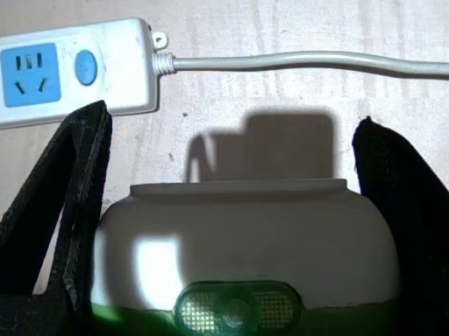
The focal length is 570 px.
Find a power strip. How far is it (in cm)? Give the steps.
Position in the image: (10, 81)
Edge pixels: (15, 35), (26, 125)
Apparent span = sqrt((26 - 15)**2 + (125 - 35)**2) = 91 px
Physical span ~ 5.2 cm
Depth = focal length * physical span / apparent span = 570 * 5.2 / 91 = 32.6 cm
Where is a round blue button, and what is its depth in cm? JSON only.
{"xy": [84, 59], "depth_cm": 32.5}
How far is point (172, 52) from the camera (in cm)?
34.8
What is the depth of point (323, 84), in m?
0.340
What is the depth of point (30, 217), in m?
0.087
